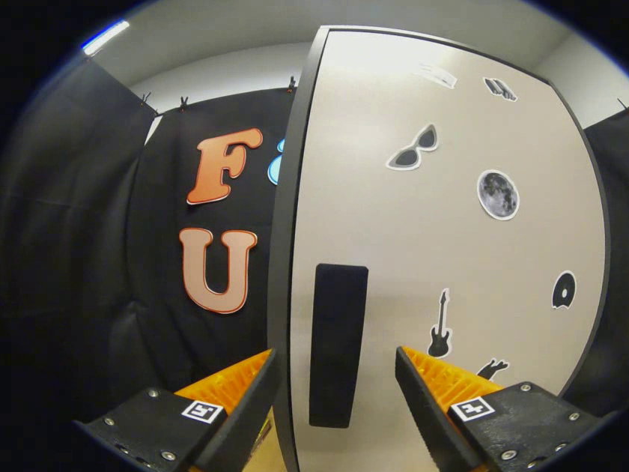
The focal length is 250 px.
The z-distance from the camera to pixel 244,258 is 72.6 centimeters.
The z-distance from the camera to pixel 347,79 is 18.9 centimeters.
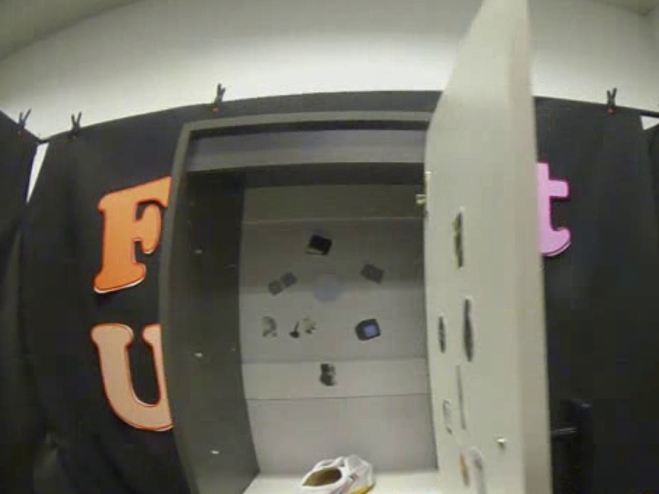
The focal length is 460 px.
The z-distance from the camera to the white shoe located at 333,489 is 54.2 centimeters.
The z-distance from the camera to pixel 207,125 is 64.4 centimeters.
